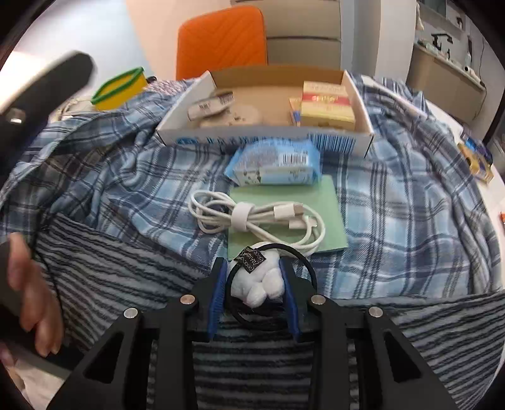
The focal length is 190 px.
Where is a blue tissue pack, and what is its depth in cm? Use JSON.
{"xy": [274, 161], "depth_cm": 15.4}
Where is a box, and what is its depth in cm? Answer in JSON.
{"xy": [325, 101], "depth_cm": 17.3}
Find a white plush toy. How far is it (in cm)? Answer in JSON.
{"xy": [258, 285], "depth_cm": 10.4}
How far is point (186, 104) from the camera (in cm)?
24.4
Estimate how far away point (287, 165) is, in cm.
15.0
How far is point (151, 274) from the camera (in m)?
0.115
